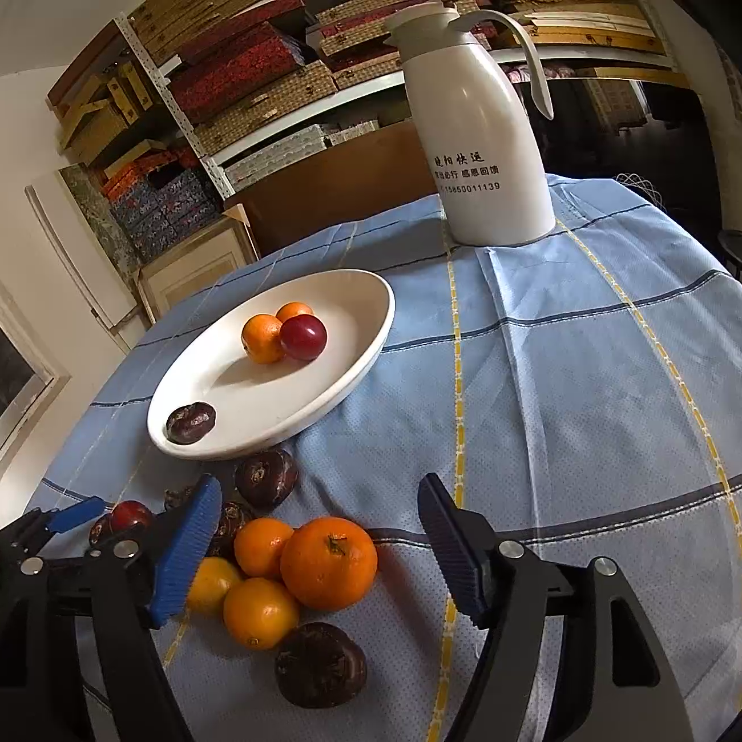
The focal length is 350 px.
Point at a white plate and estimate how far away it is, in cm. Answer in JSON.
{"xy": [262, 405], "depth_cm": 29.4}
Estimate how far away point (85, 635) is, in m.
0.183
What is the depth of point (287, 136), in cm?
102.7
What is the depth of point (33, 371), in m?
1.097
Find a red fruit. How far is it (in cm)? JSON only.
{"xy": [304, 336], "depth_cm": 28.9}
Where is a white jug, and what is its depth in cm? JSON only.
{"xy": [472, 124], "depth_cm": 25.5}
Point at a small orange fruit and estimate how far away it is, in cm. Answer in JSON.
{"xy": [259, 609], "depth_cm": 13.5}
